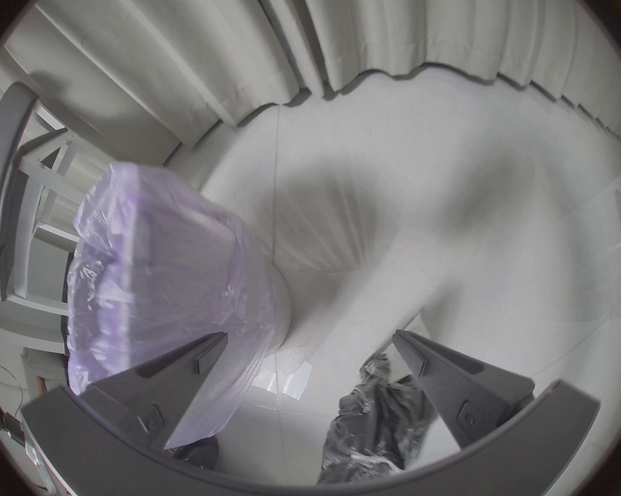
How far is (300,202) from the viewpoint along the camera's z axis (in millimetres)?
326

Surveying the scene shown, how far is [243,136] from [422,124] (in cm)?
45.9

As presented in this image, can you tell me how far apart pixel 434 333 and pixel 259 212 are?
362 mm

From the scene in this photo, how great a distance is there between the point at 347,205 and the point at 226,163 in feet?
1.174

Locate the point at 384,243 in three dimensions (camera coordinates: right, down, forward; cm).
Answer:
(11.1, -0.7, 26.1)

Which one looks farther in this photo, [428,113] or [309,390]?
[428,113]

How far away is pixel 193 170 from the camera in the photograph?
0.485 metres

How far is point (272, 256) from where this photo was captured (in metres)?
0.315

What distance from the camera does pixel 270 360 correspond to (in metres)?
0.262

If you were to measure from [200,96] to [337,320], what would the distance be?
724 millimetres

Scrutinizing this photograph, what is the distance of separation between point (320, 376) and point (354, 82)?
0.681 meters

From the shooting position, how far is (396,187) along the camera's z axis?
0.278 meters

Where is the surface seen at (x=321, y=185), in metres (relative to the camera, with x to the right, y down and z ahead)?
(0.020, -0.116, 0.323)

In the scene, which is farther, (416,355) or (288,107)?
(288,107)

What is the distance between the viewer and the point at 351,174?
0.310 m

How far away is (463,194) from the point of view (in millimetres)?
238

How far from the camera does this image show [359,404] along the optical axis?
0.124m

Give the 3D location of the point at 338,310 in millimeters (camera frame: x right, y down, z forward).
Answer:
(41, 92, 255)

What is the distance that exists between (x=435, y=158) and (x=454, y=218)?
0.397 feet

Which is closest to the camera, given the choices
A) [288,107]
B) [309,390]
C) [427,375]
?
[427,375]

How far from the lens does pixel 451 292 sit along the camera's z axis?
210 millimetres

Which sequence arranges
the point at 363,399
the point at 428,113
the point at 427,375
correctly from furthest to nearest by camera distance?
the point at 428,113 > the point at 363,399 > the point at 427,375
